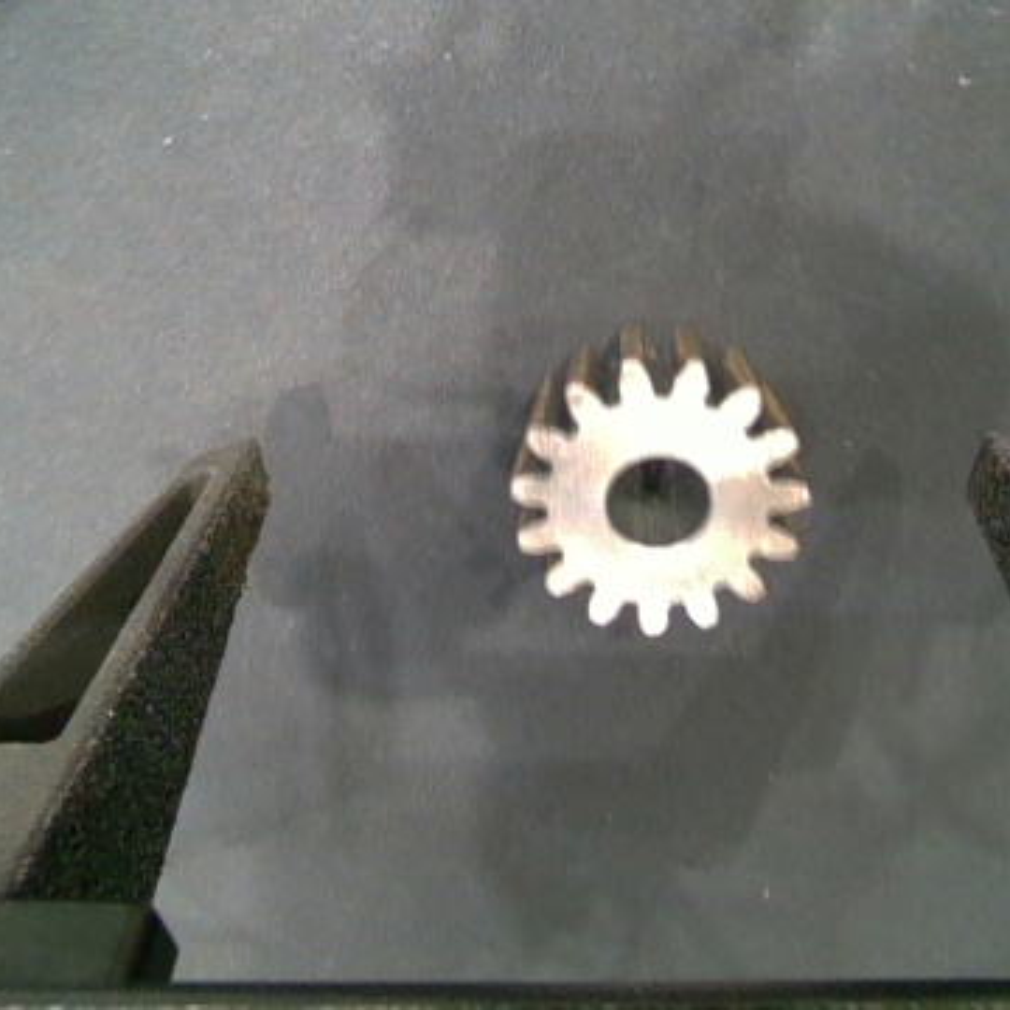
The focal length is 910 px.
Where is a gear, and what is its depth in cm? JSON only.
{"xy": [680, 433], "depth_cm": 12.7}
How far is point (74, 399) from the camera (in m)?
0.159
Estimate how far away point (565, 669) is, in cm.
17.2
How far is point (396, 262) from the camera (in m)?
0.144
